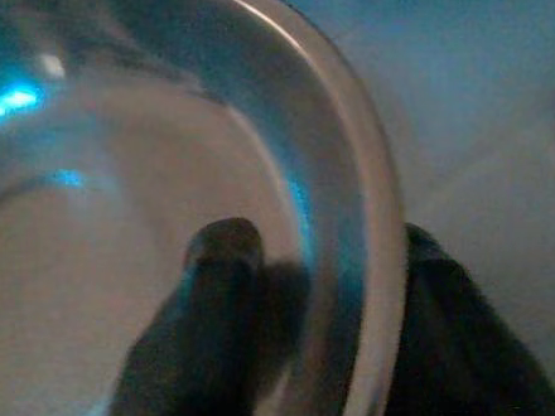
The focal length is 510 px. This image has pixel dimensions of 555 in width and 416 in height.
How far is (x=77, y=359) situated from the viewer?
0.110 meters

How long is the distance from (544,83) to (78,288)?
0.120 meters

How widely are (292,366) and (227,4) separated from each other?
0.251ft

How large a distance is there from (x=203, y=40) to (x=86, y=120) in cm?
4.7

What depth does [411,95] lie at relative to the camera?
124 mm

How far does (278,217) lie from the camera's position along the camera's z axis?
111 mm

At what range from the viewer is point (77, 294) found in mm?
121

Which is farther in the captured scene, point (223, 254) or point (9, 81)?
point (9, 81)

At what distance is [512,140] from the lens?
0.111 metres

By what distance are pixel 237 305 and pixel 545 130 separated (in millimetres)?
81

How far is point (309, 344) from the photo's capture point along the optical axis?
8.9 cm

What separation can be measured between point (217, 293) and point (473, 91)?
86mm

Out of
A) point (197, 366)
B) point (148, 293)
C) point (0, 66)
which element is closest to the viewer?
point (197, 366)

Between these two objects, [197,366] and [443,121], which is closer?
[197,366]

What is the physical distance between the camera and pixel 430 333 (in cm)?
6.6

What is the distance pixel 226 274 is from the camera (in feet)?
0.247

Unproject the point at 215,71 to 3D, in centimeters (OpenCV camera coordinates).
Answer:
(-1.6, -3.4, 12.5)

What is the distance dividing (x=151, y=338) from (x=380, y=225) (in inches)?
1.51

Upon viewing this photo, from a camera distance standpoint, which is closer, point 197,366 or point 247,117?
point 197,366

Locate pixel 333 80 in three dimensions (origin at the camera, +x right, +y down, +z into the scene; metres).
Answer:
(0.010, -0.024, 0.096)

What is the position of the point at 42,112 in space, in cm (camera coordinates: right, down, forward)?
(-7.1, -2.9, 15.0)

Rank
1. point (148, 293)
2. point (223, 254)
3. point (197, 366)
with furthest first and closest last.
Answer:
1. point (148, 293)
2. point (223, 254)
3. point (197, 366)

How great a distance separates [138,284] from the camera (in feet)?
0.377
